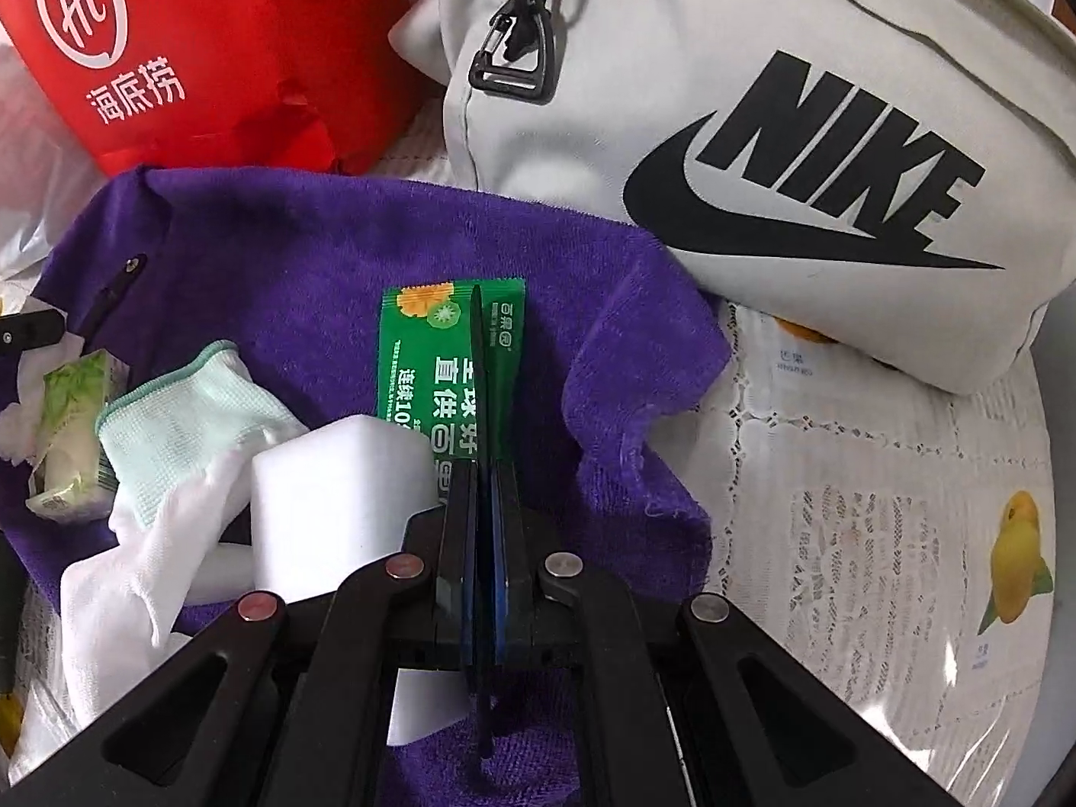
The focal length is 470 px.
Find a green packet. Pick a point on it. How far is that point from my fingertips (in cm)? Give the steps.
Where the fingertips would meet: at (485, 481), depth ~ 12.9 cm
Green packet: at (427, 389), depth ~ 15.3 cm
Ahead = object depth - fingertip depth = 15.3 - 12.9 = 2.4 cm
Right of the fingertips ~ -1.9 cm
Down from the fingertips ~ -2.4 cm
Straight-line distance = sqrt(ahead**2 + right**2 + down**2) = sqrt(2.4**2 + (-1.9)**2 + (-2.4)**2) = 3.9 cm
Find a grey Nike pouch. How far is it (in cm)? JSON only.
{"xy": [664, 35], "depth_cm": 10.3}
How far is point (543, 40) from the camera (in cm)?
12.3
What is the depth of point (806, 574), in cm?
11.4
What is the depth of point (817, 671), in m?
0.097
